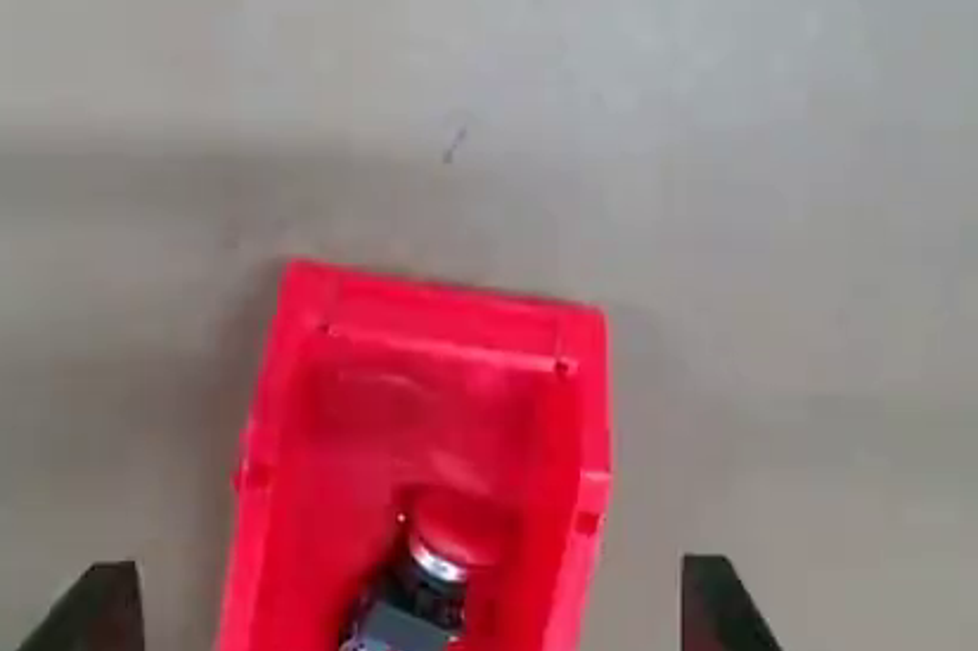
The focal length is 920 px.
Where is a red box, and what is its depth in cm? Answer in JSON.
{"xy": [396, 387], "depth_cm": 34.2}
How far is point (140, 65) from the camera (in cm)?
32.7
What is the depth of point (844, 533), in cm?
37.4
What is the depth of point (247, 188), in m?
0.336
